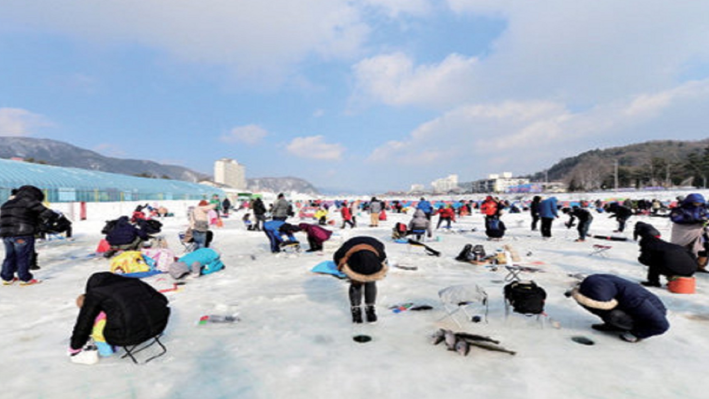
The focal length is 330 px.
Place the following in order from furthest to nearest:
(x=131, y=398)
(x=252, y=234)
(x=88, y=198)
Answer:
1. (x=88, y=198)
2. (x=252, y=234)
3. (x=131, y=398)

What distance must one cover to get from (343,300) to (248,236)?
10588 mm

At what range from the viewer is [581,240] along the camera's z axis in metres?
12.1

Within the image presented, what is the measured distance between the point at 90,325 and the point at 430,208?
11.1m

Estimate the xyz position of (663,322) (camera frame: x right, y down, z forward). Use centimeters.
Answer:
(337, 135, 358)

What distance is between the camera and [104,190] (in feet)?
118

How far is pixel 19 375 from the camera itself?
3.03 metres

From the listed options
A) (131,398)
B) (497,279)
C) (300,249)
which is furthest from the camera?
(300,249)

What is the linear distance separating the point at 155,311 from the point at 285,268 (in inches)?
186

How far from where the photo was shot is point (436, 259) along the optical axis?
911cm

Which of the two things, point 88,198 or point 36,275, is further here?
point 88,198

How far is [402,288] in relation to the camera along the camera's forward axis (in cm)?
622

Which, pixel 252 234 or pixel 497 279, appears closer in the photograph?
pixel 497 279

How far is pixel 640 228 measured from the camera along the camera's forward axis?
6.14 m

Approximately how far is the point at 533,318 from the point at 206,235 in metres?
8.79

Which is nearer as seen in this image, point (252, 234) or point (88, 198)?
point (252, 234)

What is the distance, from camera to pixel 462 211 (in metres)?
28.2

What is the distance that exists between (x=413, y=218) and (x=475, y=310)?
677 cm

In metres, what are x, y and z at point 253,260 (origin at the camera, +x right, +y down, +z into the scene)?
(-2.84, 1.75, 9.13)

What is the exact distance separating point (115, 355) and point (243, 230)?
14907 millimetres

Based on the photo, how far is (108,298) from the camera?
10.0 feet

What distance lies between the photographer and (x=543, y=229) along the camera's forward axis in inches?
522

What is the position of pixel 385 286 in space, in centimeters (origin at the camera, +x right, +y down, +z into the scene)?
(61, 171, 637)
